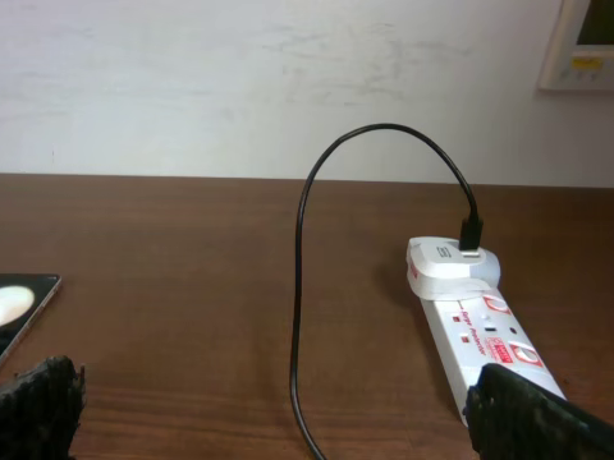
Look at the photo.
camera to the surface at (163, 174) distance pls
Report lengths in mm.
Approximately 618 mm.
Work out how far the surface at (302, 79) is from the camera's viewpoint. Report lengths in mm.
Approximately 552 mm.
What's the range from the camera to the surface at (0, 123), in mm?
Approximately 569 mm.
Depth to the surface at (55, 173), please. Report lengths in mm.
Approximately 612 mm.
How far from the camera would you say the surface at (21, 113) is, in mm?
Approximately 563 mm.
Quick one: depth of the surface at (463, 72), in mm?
Approximately 550 mm.
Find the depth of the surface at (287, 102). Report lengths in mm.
Approximately 568 mm.
